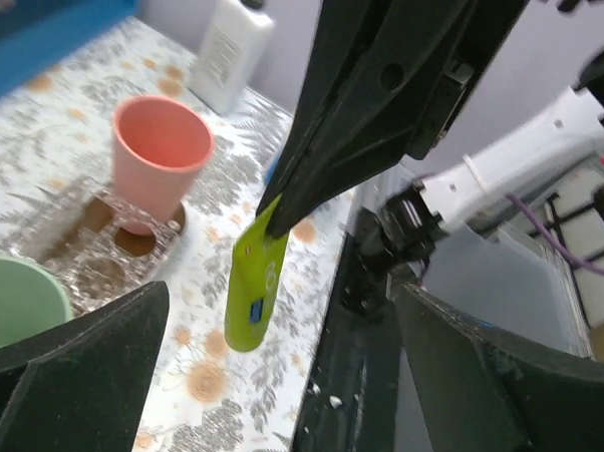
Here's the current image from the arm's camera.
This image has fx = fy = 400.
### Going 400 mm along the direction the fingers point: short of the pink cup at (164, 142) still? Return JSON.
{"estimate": false}

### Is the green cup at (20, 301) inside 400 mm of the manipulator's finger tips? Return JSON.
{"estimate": true}

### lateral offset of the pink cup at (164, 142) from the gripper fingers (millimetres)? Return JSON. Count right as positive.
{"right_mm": -124}

